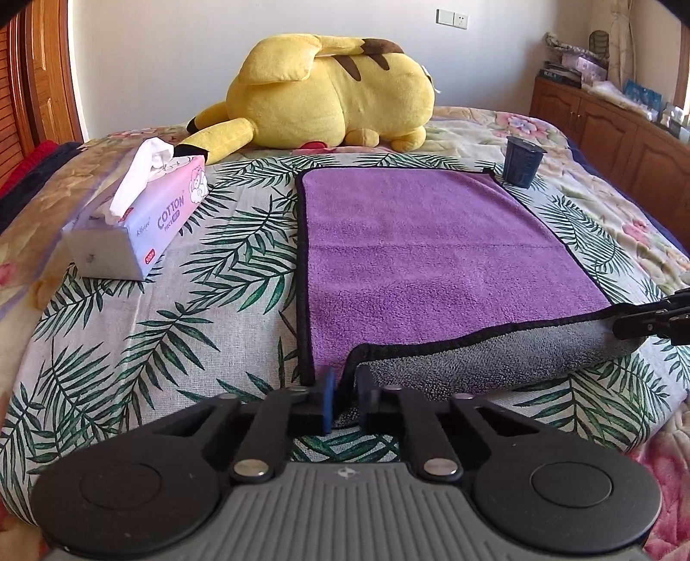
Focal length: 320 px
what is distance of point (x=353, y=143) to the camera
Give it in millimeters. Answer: 517 mm
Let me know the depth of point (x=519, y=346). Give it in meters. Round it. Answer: 0.18 m
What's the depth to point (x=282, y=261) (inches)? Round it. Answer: 9 in
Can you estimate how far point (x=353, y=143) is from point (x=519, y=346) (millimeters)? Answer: 466 mm
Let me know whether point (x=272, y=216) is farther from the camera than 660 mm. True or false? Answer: false
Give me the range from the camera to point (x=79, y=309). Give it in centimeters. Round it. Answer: 20 cm
